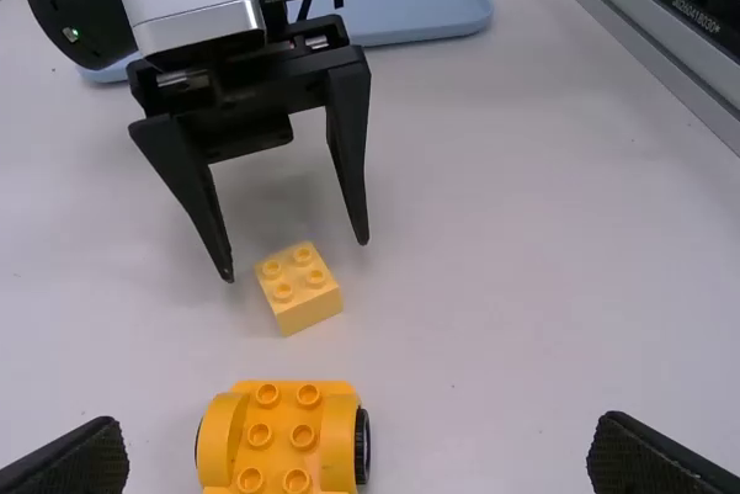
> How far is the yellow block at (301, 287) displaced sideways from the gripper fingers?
Left by 27 mm.
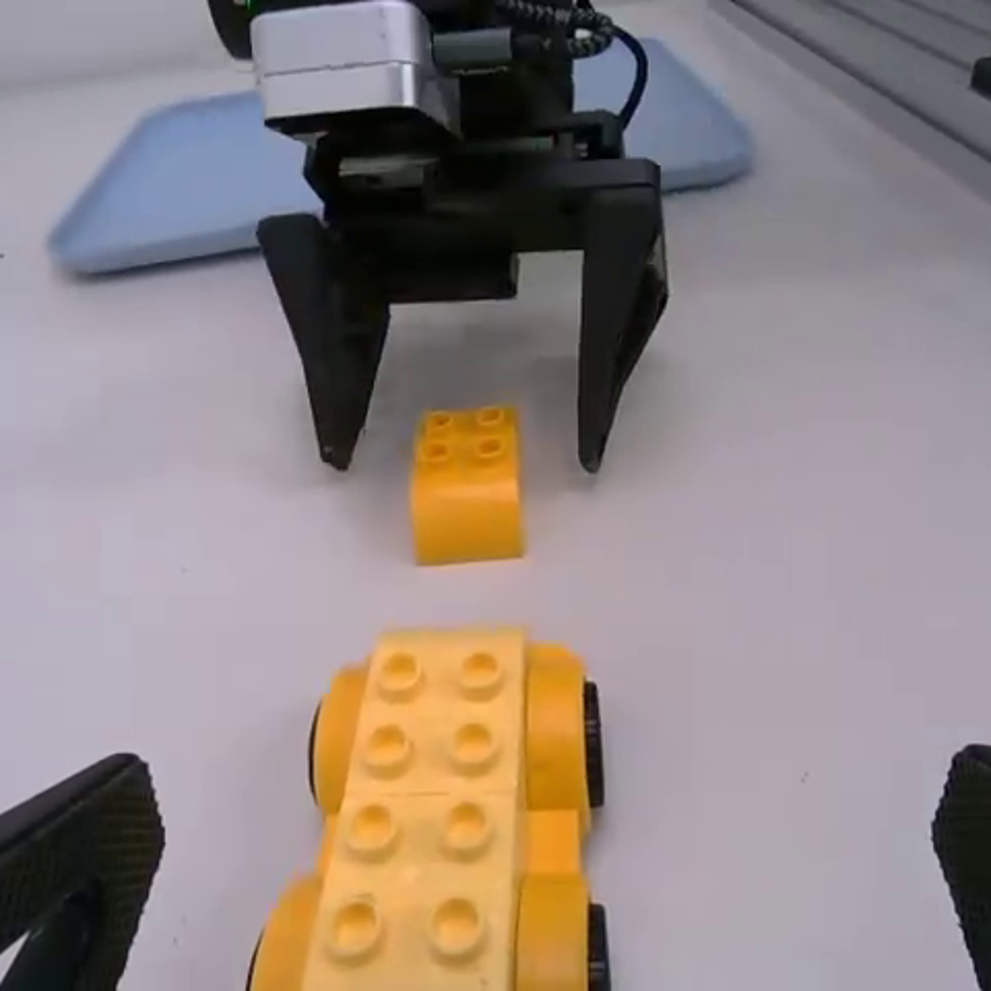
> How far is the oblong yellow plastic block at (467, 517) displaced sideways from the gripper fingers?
Left by 23 mm.
